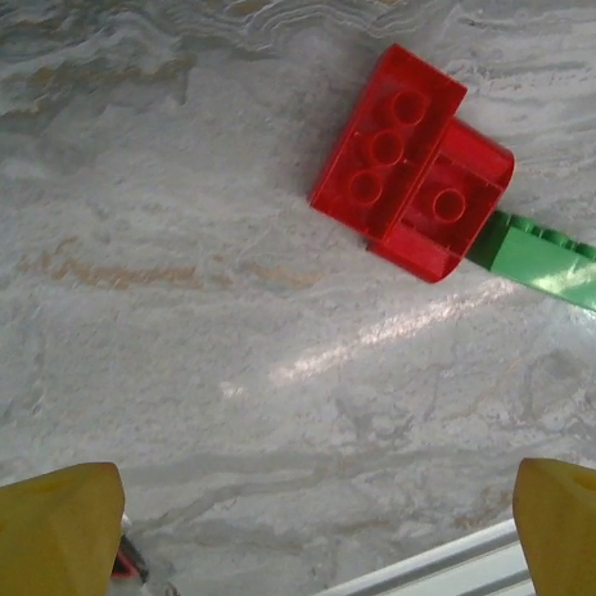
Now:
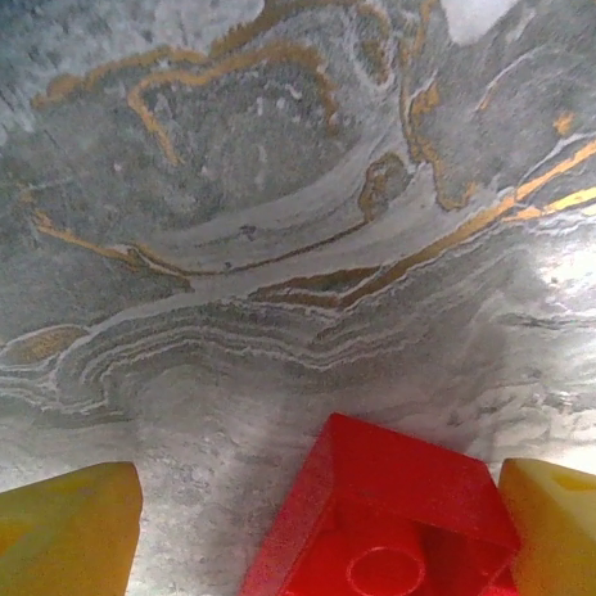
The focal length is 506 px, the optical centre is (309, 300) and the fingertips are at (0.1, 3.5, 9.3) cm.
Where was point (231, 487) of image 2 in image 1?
[322, 110]
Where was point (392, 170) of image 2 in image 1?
out of view
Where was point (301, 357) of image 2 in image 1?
[369, 29]
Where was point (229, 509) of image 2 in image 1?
[318, 125]
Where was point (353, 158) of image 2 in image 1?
out of view
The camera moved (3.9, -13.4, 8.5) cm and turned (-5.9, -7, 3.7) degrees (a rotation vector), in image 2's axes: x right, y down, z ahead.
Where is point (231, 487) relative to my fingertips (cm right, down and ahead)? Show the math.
Match in image 1: (322, 110)
Lens distortion: small
Without the rotation = (322, 110) rotated by (5.9, 7, -3.7) degrees = (372, 43)
Shift in y = 43 - 487 = -444 px
Pixels from centre = 43 - 300 = -257 px
Depth = (focal length × move down - pixels from centre × move ahead) / shift = (506 × (-13.4) - (-257) × 8.5) / (-444) = (-6780.4 - (-2184.5)) / (-444) = -4595.9 / (-444) = 10.4 cm
Right of the camera = (x - centre x) × depth / focal length = (231 - 309) × 10.4 / 506 = -1.6 cm
Down from the camera = (y - centre y) × depth / focal length = (487 - 300) × 10.4 / 506 = 3.8 cm
Offset = (right, down, depth) - fingertips = (-1.6, 3.8, 10.4) - (0.1, 3.5, 9.3) = (-1.7, 0.3, 1.1) cm
Between the fingers? maybe
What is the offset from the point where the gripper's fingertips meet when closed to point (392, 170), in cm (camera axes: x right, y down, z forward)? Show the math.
Match in image 1: out of view, so can't triangulate
Depth ≈ 7.7 cm
Right of the camera = (x - centre x) × depth / focal length = (392 - 309) × 7.7 / 506 = 1.3 cm
Down from the camera = (y - centre y) × depth / focal length = (170 - 300) × 7.7 / 506 = -2.0 cm
Offset = (right, down, depth) - fingertips = (1.3, -2.0, 7.7) - (0.1, 3.5, 9.3) = (1.2, -5.5, -1.6) cm
Between the fingers? no
